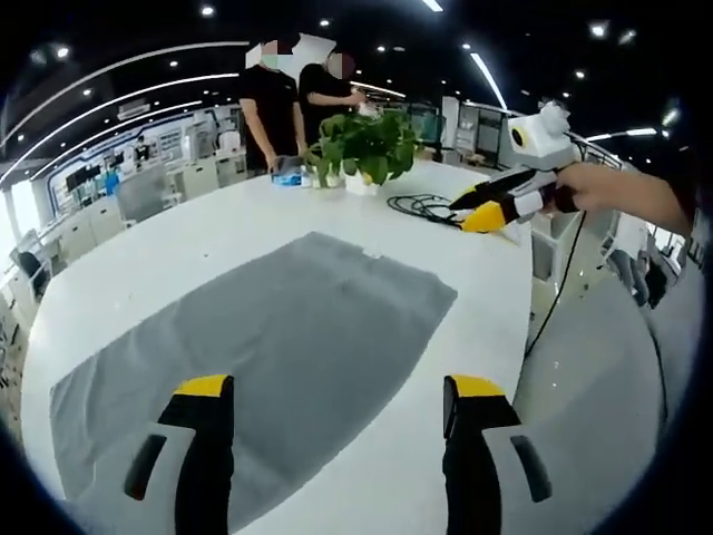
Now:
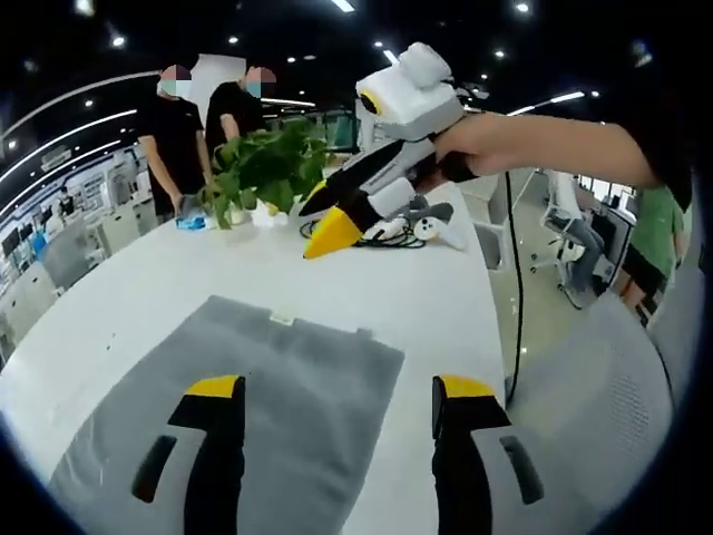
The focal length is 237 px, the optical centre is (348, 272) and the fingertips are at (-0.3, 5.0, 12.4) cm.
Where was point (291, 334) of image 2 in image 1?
[378, 264]
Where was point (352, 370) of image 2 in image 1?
[420, 293]
